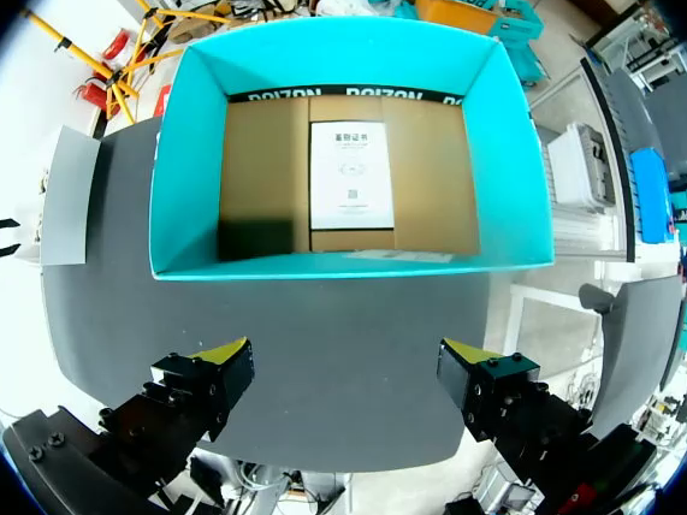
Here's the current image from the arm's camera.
Please report the distance between the lens and the white paper sheet at column 349, row 175. Measure in millimeters. Answer in a sentence. -> That's 346 mm.
What's the distance to the spot at pixel column 356, row 232 from the camera position? Measure in millimeters. Tell me briefly. -> About 347 mm.
How far does the camera sit from the spot at pixel column 383, row 427? Measure in millimeters. Answer in a sentence. -> It's about 354 mm away.
What's the camera depth reading for the spot at pixel column 166, row 333? Measure in millimeters. Tell me briefly. -> Close to 353 mm.
I'd like the distance from the camera to the spot at pixel column 377, row 123. Measure in millimeters. Tell me briefly. -> Around 342 mm.
